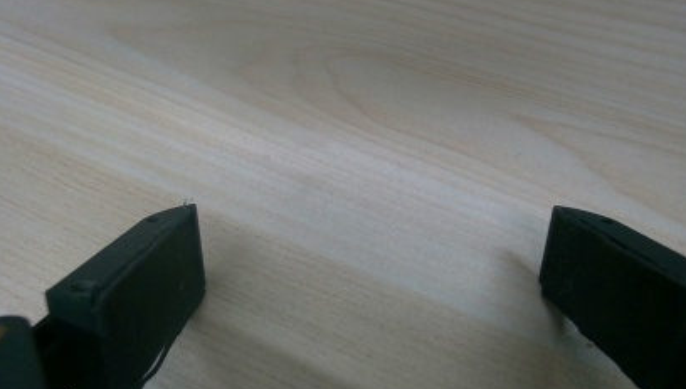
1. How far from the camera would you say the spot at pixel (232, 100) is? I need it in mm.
128
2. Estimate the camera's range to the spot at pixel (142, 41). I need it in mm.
141
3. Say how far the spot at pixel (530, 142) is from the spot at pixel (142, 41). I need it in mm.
148
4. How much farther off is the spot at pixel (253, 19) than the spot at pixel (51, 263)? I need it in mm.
47
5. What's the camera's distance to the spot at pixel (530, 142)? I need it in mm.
121
